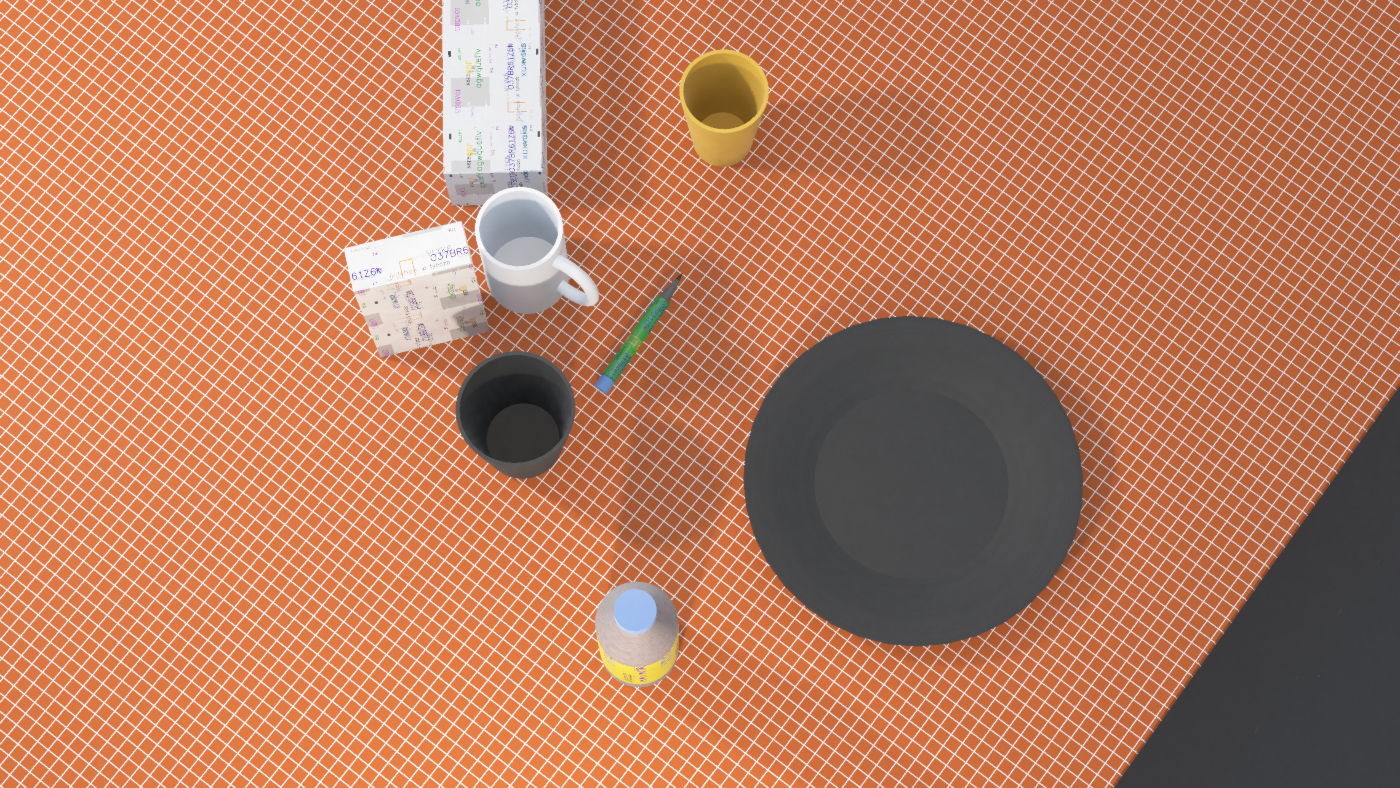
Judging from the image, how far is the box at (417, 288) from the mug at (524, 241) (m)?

0.18 m

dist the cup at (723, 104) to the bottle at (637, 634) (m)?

0.47 m

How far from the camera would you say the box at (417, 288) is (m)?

1.90 m

